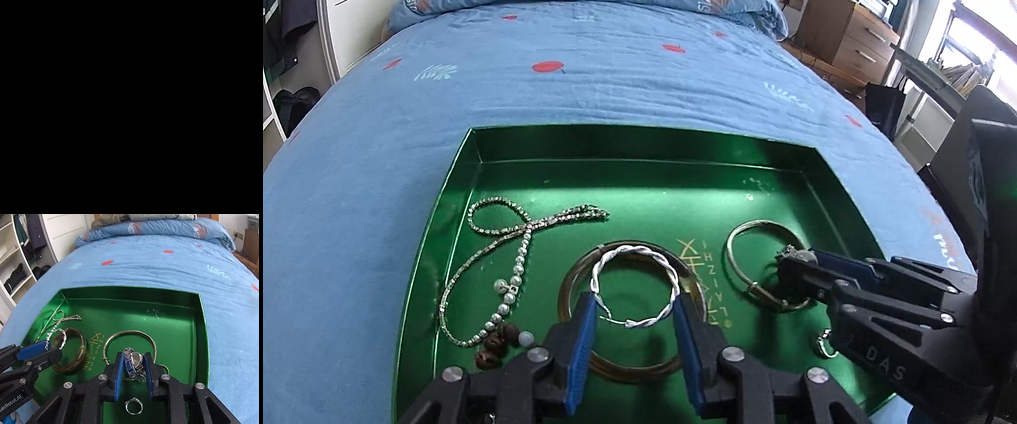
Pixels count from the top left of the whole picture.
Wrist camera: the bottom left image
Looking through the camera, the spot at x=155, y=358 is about 0.133 m away.
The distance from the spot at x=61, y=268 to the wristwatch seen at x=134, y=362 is 0.639 m.
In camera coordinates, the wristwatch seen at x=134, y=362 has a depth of 0.109 m.
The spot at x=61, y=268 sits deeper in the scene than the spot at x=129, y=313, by 0.314 m.
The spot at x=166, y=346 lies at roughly 0.142 m from the camera.
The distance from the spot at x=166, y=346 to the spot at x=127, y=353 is 0.057 m.
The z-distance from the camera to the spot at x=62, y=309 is 0.233 m.
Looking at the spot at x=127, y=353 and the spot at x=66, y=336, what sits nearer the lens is the spot at x=127, y=353.
